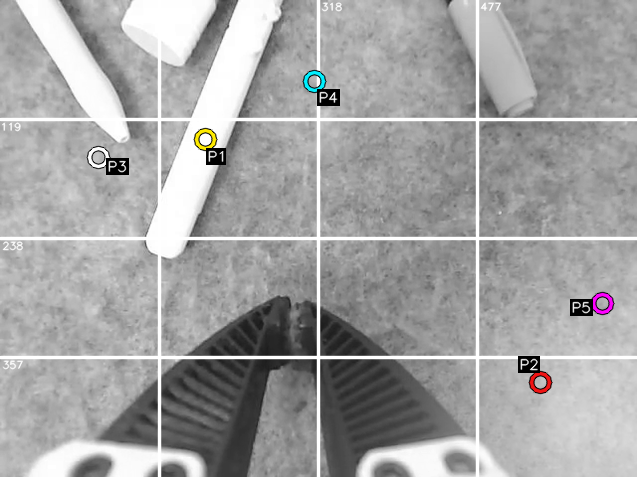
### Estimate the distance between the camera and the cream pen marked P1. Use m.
0.134

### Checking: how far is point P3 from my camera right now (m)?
0.140

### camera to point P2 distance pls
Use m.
0.137

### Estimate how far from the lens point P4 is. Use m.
0.146

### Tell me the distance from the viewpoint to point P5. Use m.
0.141

